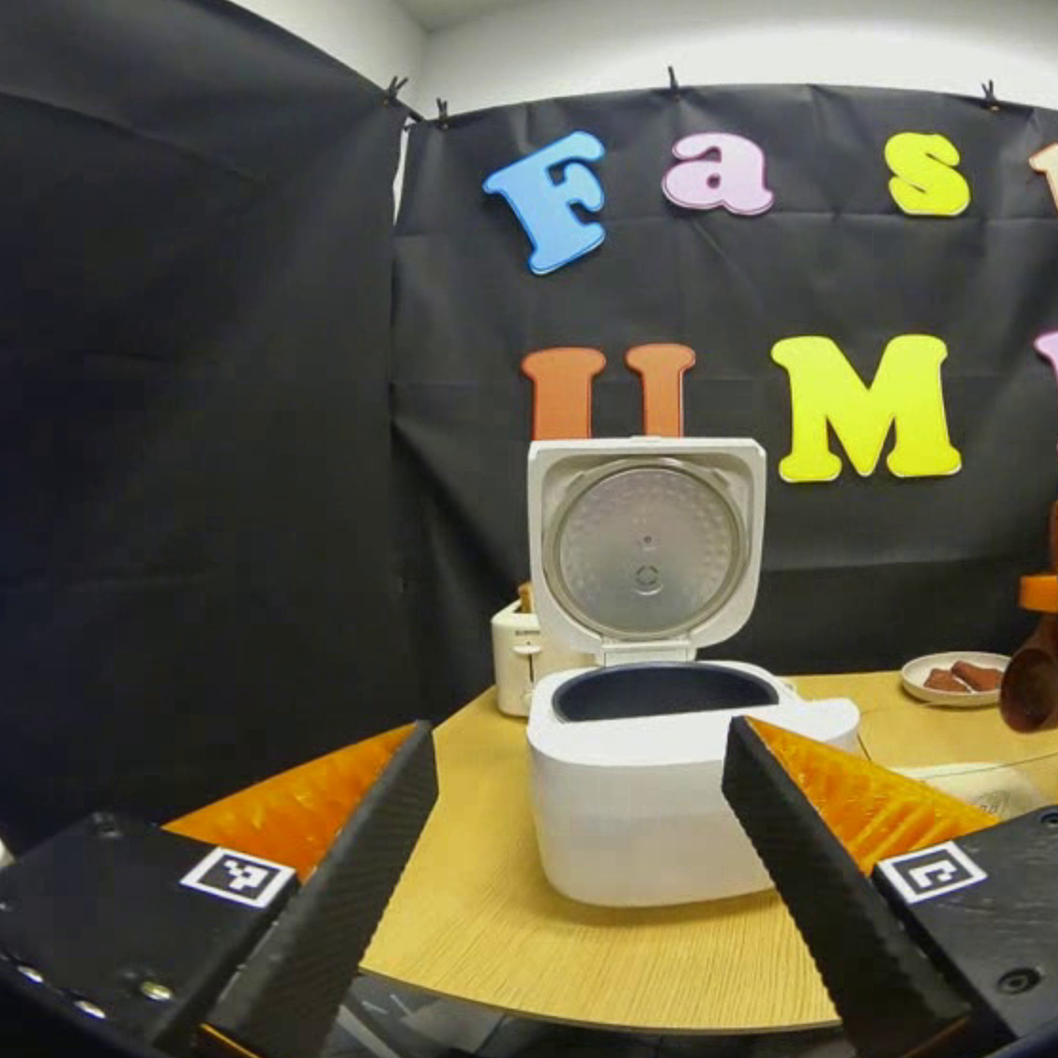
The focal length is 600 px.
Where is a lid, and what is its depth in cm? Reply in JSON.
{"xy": [646, 506], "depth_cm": 55.3}
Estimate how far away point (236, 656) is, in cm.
71.3
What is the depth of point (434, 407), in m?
1.057
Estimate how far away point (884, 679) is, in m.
0.743
